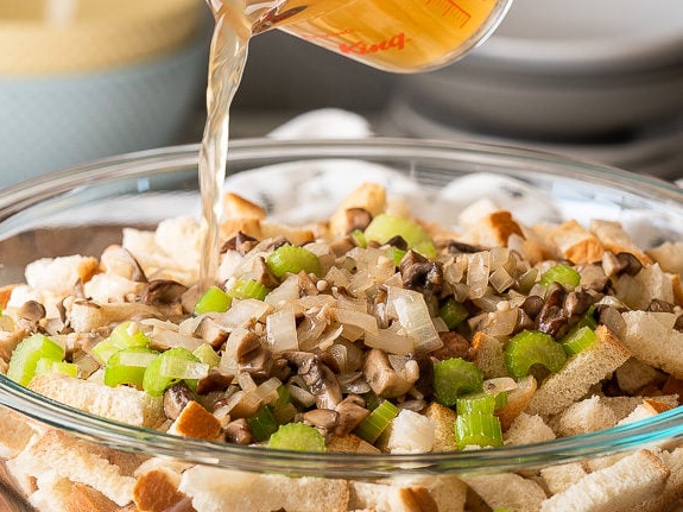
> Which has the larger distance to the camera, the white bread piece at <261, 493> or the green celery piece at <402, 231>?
The green celery piece.
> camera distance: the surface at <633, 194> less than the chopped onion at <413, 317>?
No.
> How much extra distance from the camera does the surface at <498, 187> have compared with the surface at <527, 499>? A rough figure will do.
21 centimetres.
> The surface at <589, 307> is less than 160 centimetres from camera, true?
Yes.
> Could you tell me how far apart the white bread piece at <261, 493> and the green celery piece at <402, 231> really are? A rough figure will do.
19 centimetres.
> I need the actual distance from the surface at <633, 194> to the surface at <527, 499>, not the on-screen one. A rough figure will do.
20 centimetres.
